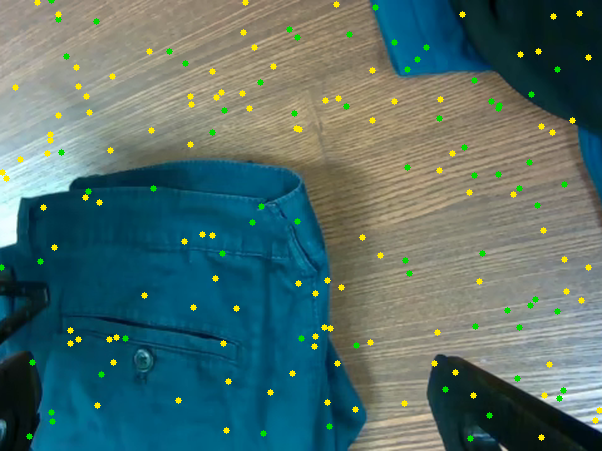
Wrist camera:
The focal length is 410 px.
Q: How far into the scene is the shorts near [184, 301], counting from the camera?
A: About 260 mm.
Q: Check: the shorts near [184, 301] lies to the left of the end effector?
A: Yes.
